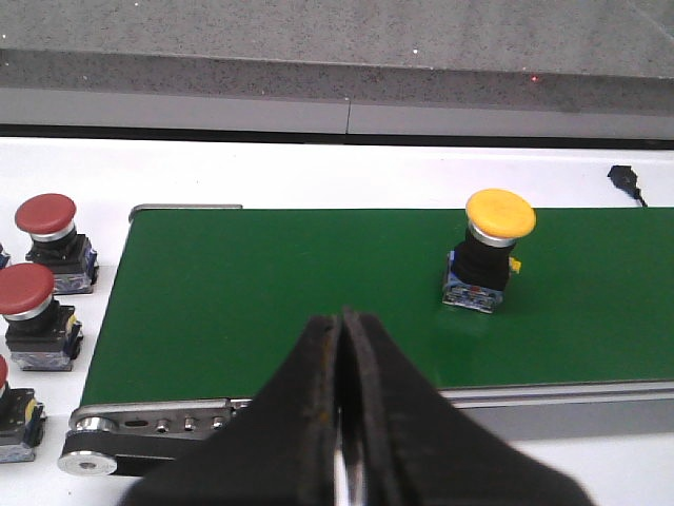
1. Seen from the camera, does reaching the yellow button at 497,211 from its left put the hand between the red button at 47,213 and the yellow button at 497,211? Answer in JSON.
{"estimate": "yes"}
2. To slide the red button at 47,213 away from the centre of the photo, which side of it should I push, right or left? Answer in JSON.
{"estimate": "right"}
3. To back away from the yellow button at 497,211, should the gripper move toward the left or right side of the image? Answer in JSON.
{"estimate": "left"}
